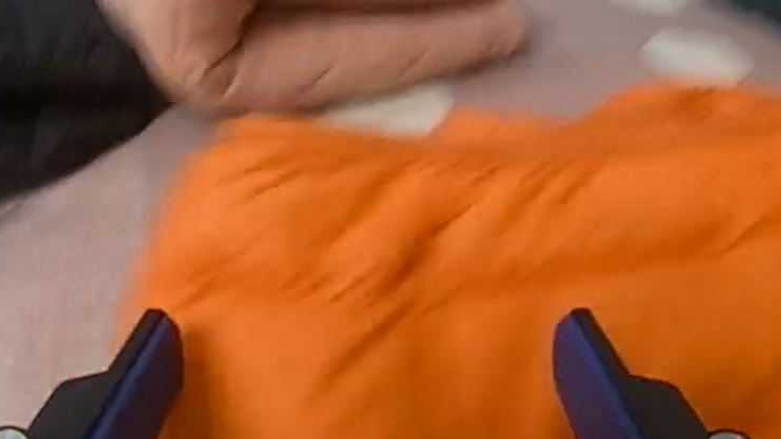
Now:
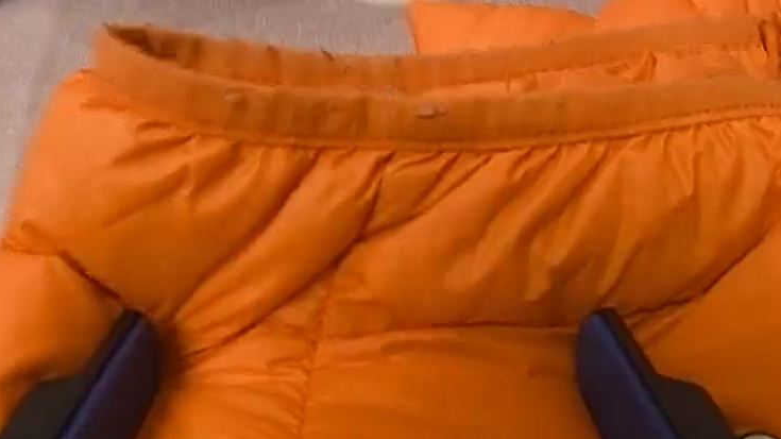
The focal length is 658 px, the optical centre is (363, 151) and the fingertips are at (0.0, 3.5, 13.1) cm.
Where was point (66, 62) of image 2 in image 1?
[163, 212]
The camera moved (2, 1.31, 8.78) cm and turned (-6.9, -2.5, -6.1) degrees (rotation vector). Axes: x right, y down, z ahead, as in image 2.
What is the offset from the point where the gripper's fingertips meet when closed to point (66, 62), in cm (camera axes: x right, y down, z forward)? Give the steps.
Match in image 1: (163, 212)
Lens distortion: too large to triangulate
Depth by eye ≈ 19.2 cm
Right of the camera ≈ -9.4 cm
Down from the camera ≈ -2.8 cm
From the fingertips = (right, down, depth) − fingertips = (-9.4, -2.8, 19.2) − (0.0, 3.5, 13.1) = (-9.4, -6.3, 6.1) cm
Between the fingers? no
